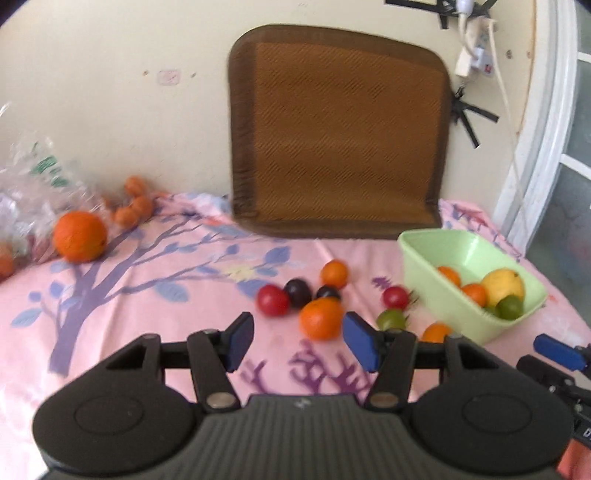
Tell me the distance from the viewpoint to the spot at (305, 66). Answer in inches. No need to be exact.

13

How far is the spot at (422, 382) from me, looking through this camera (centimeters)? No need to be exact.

20

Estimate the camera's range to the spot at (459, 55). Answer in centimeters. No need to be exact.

35

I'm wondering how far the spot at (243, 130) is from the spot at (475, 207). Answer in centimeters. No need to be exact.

50

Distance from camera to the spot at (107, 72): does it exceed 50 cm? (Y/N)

N.

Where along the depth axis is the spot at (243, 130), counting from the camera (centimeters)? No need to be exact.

38

